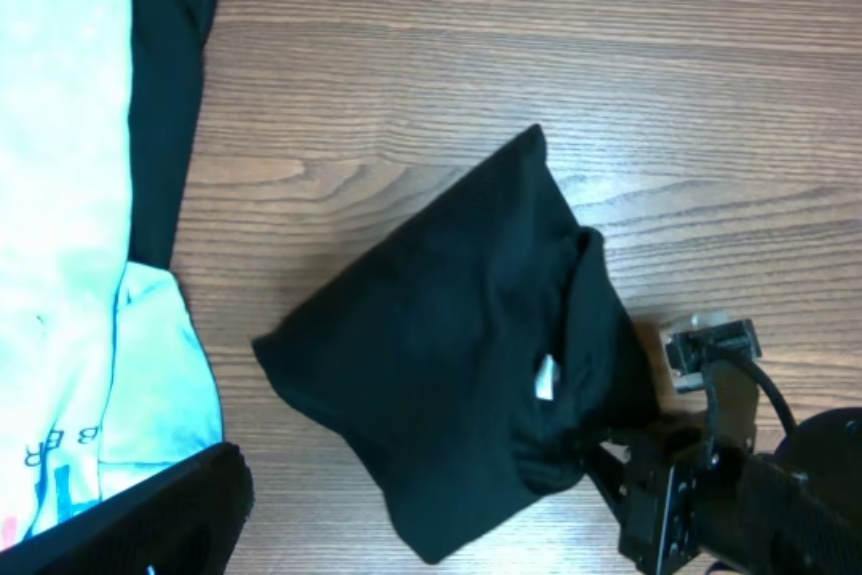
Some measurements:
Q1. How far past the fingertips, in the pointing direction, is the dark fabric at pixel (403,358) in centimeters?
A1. 19.3

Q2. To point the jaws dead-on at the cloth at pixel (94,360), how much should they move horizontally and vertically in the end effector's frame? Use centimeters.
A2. left: 23.4; down: 9.8

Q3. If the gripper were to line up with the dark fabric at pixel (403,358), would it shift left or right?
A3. left

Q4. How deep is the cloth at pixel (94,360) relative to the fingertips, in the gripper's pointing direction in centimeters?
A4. 18.0

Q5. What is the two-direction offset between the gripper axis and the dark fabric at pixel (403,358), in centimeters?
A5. left: 5.5; down: 10.4

